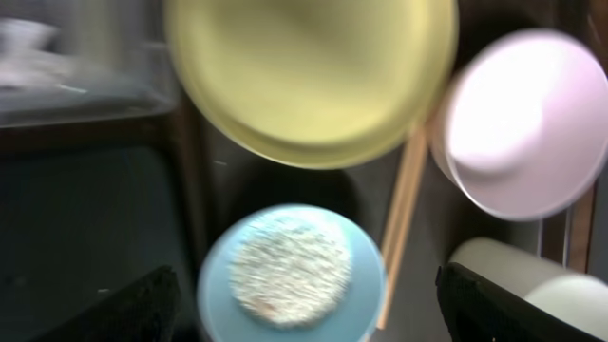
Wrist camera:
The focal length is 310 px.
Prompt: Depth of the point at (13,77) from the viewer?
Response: 19.7 centimetres.

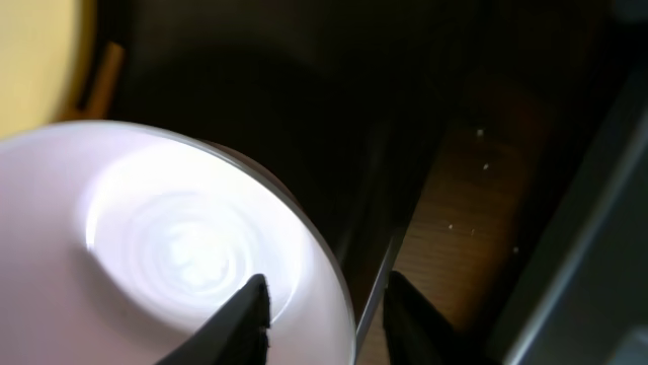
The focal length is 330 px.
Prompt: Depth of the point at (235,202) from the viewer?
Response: 12.1 centimetres.

